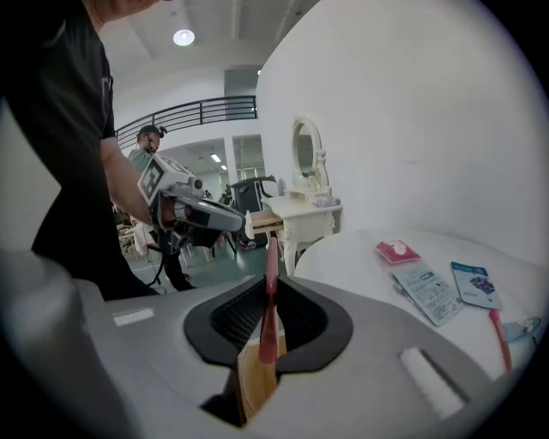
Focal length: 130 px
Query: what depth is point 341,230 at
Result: approximately 90 cm
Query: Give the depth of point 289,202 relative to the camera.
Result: approximately 118 cm
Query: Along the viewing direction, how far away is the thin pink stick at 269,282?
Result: approximately 11 cm
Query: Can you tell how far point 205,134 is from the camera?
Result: approximately 280 cm
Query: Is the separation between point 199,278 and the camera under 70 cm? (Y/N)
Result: N
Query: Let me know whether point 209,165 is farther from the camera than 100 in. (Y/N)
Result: Y
